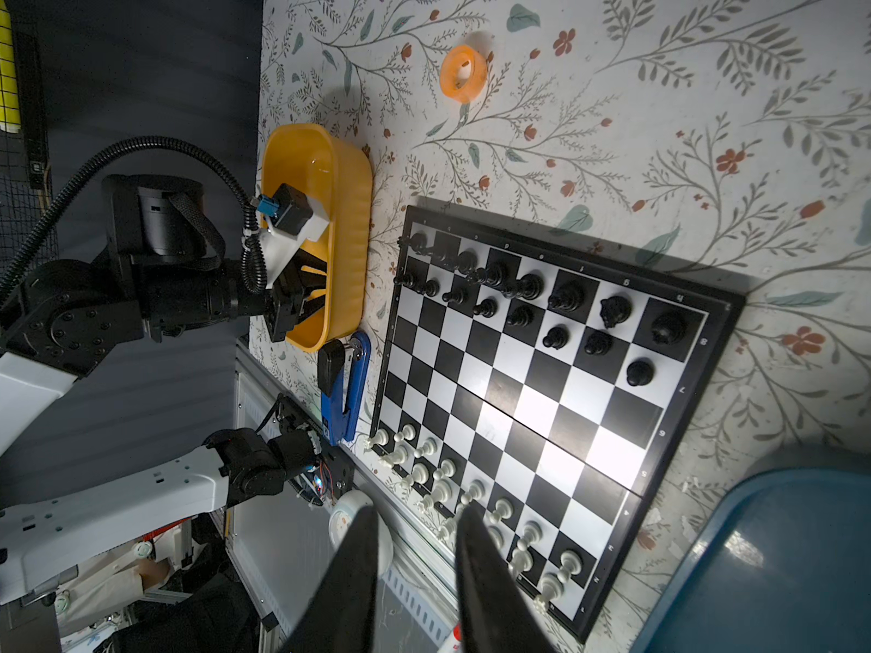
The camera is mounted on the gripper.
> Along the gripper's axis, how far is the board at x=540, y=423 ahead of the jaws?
~173 mm.
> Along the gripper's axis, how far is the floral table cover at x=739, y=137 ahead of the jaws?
~175 mm.
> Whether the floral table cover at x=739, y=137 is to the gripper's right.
Yes.
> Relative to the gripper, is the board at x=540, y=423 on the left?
No.
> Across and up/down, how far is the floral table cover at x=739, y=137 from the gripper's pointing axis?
193 mm right / 80 mm up.
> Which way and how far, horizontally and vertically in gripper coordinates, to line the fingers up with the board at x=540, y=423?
104 mm right / 123 mm down.
